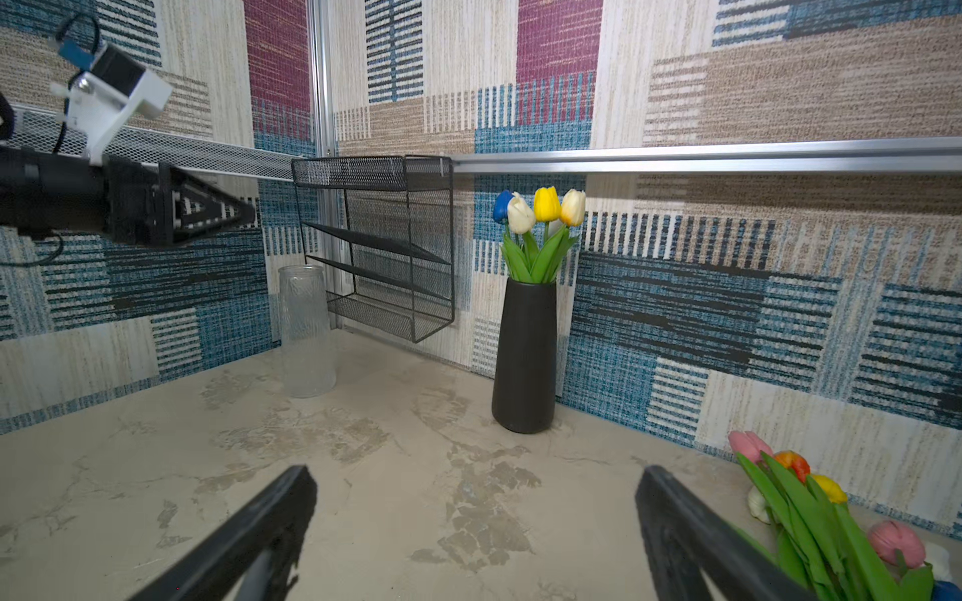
<question>Shifting the gripper to the camera's right: is that moving closer to the black vase?</question>
<answer>Yes</answer>
<question>When the gripper slides sideways to push the black vase, which side of the gripper trails, left or right, from the camera's view?</question>
<answer>Left</answer>
